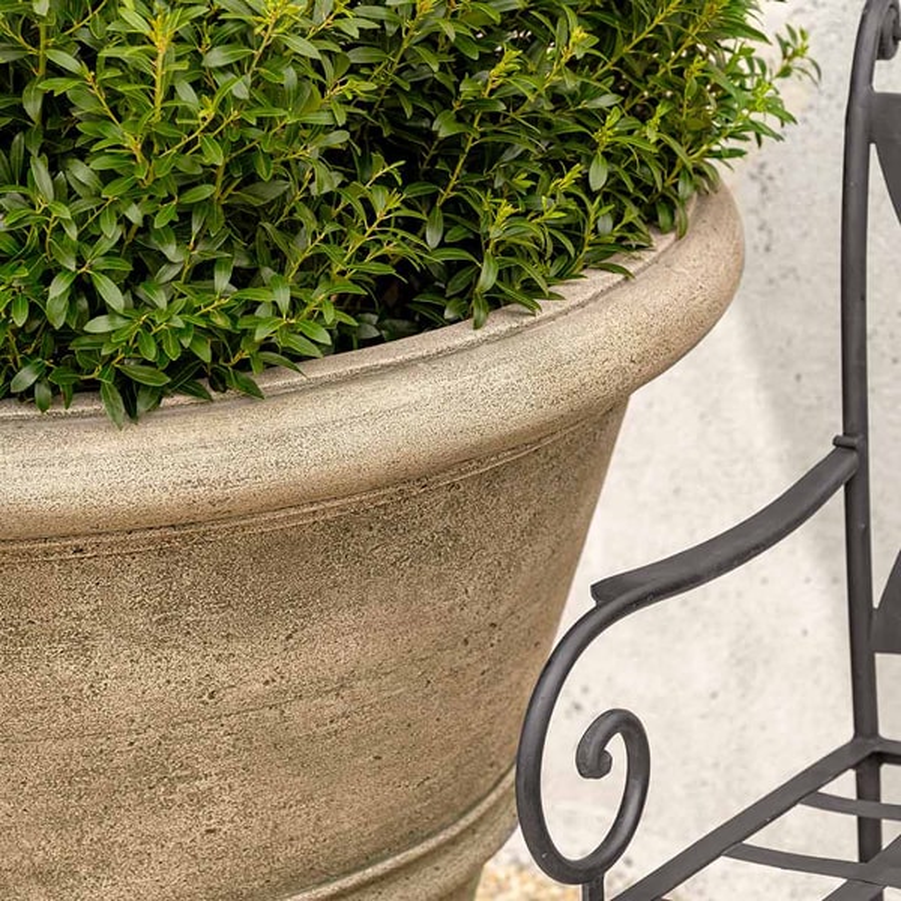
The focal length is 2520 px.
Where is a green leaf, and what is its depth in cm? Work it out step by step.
Pixel: (59, 298)
Opposite edges: (54, 328), (65, 271)
Span in the image = √((65 − 54)² + (328 − 271)²) = 58 px
Actual span ≈ 4.5 cm
Depth = focal length × actual span / span in the image = 2520 × 4.5 / 58 = 195.5 cm
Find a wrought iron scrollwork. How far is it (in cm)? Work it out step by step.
Pixel: (625, 723)
Opposite edges: (526, 840), (841, 439)
Span in the image = √((841 − 526)² + (840 − 439)²) = 510 px
Actual span ≈ 42.5 cm
Depth = focal length × actual span / span in the image = 2520 × 42.5 / 510 = 210.0 cm
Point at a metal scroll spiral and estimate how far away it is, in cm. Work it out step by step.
Pixel: (586, 762)
Opposite edges: (580, 620), (583, 885)
Span in the image = √((583 − 580)² + (885 − 620)²) = 265 px
Actual span ≈ 21.2 cm
Depth = focal length × actual span / span in the image = 2520 × 21.2 / 265 = 201.6 cm
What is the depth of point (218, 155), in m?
1.927
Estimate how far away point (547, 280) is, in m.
2.204
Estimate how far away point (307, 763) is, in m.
2.161
